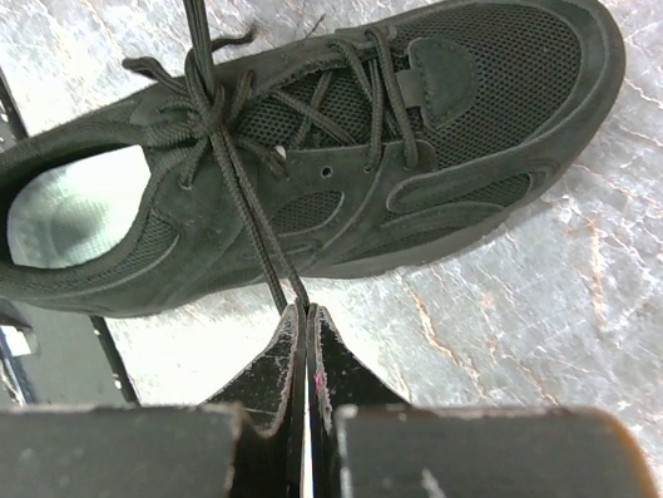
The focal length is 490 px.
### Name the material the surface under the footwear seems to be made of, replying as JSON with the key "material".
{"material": "marble or marble-look stone"}

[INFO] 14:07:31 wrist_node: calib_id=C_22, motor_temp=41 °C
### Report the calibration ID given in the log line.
The calibration ID is C_22.

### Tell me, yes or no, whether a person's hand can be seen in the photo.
No, no hand is visible.

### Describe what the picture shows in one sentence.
A black lace-up shoe lies on a grey veined surface while a dark gripper at the bottom holds the ends of its laces.

### How far away from the viewer does pixel (389, 94) sit (cm)?
16.4 cm

### What distance separates the shoe at pixel (417, 161) from the camera (cm)?
17.2 cm

